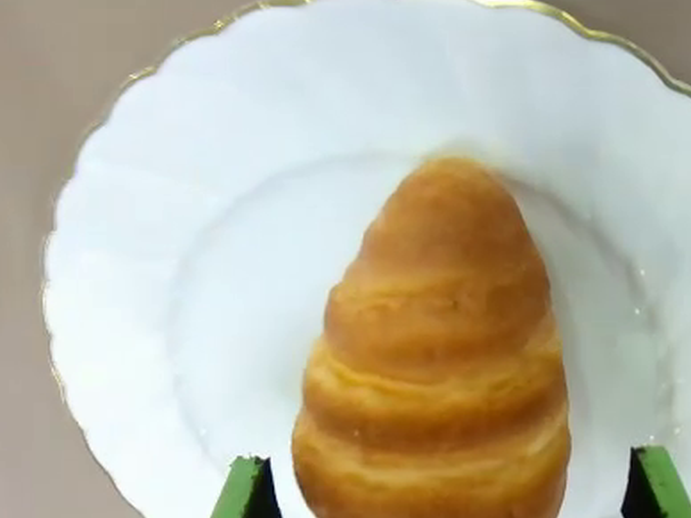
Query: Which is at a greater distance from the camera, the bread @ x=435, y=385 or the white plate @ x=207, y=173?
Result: Looks like the white plate.
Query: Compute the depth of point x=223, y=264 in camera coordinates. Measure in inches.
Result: It's 7 inches away.
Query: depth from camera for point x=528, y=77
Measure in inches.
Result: Around 5 inches.
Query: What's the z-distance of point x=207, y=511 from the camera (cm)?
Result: Depth: 21 centimeters.
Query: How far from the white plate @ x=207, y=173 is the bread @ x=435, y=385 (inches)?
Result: That's roughly 3 inches.
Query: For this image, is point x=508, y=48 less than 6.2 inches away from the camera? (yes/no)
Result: yes
